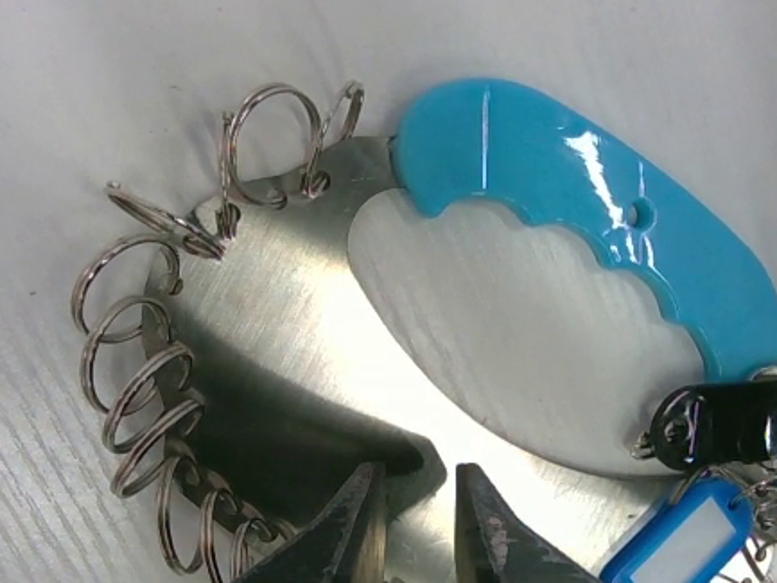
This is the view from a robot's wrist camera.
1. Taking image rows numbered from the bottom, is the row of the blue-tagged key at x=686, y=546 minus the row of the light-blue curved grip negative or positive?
negative
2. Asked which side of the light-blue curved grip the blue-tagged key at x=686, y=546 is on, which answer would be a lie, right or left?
left
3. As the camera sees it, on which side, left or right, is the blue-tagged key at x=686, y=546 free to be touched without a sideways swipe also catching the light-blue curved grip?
right
